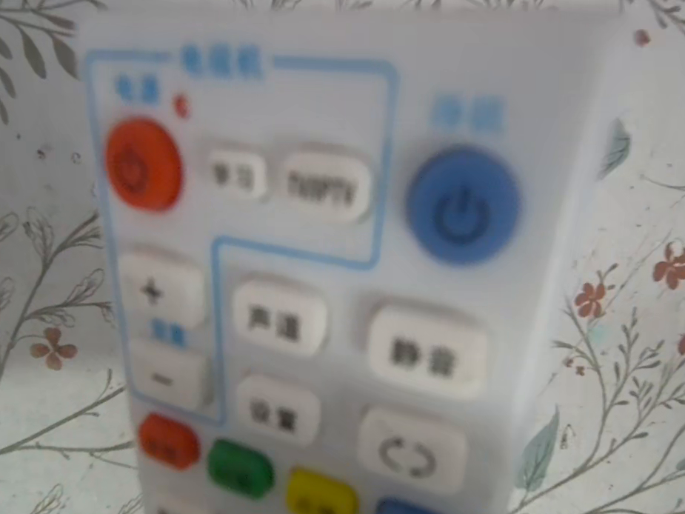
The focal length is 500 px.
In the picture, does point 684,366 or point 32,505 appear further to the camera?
point 684,366

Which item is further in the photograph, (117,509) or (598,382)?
(598,382)

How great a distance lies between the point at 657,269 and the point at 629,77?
66mm

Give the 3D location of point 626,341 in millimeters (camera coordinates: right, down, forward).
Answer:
(107, 31, 196)

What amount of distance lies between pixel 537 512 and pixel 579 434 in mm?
33

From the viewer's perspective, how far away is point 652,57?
0.633 ft

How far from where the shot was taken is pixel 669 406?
7.96 inches

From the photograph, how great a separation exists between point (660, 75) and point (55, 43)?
201 mm

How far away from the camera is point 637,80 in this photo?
192 millimetres

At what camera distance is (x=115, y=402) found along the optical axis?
0.496 ft

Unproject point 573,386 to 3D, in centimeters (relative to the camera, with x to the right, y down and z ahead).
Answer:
(8.7, 4.7, 19.1)

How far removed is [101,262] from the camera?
149 mm

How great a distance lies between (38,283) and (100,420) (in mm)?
44

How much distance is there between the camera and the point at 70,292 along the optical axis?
0.15m

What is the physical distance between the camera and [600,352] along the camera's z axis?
0.19 meters

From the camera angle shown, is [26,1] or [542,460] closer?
[26,1]

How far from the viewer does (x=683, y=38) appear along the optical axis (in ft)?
0.64

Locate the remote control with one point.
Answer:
[311,342]
